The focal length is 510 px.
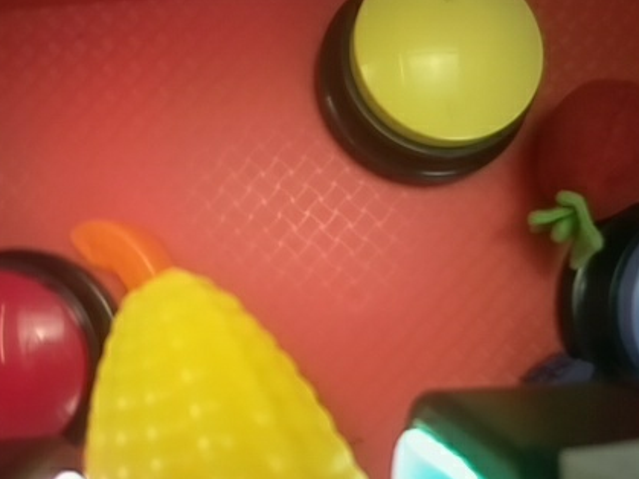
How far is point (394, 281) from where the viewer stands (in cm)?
21.4

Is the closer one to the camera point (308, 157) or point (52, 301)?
point (52, 301)

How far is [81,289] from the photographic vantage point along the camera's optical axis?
0.181 metres

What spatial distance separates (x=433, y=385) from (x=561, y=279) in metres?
0.070

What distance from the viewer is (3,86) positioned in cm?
19.6

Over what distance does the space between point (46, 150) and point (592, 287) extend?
228mm

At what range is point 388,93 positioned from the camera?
0.185m

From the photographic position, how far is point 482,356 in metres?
0.218

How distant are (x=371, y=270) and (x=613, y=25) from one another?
0.159 m

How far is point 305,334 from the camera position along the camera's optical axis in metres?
0.207

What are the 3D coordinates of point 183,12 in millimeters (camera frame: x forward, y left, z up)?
(210, 56, 95)

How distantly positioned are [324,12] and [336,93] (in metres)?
0.043

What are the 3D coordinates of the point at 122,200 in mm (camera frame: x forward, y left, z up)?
(200, 80, 17)

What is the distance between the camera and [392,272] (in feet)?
0.704

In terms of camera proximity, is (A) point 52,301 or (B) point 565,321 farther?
(B) point 565,321

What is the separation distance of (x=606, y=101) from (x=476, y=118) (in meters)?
0.050

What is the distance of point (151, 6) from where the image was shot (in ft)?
0.683

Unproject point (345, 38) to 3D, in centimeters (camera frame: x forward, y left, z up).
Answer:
(19.4, -1.0, 7.4)

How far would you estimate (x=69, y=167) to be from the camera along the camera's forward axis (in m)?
0.197

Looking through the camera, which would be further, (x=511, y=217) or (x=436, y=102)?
(x=511, y=217)

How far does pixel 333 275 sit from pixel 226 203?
53 millimetres
